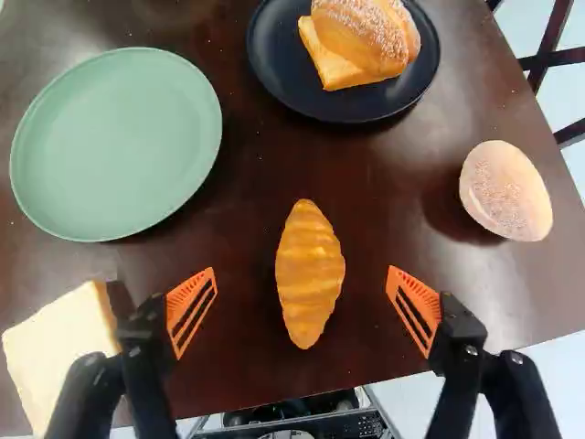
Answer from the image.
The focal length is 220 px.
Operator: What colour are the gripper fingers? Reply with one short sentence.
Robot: The gripper fingers are orange.
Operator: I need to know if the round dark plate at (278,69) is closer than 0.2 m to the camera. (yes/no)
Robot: No
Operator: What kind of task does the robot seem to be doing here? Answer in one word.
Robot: Sorting
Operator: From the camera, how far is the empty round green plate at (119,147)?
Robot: Roughly 0.252 m from the viewpoint.
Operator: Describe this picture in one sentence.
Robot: Two robot gripper arms with orange fingers reach over a dark table that holds bread-like items and two round plates.
